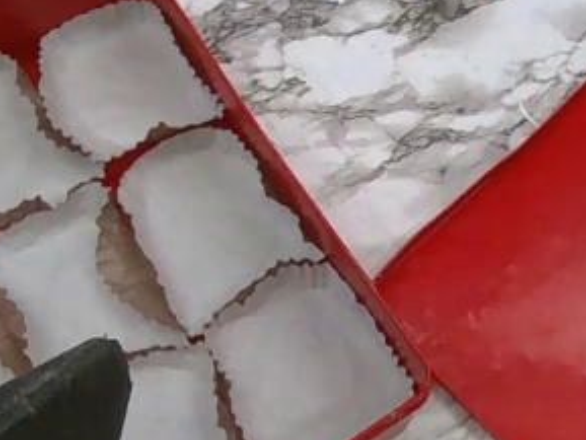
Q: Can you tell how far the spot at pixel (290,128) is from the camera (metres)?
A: 0.439 metres
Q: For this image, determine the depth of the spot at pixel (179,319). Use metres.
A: 0.385 metres
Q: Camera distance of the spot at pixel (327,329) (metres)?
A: 0.387 metres
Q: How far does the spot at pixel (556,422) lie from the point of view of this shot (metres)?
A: 0.379 metres
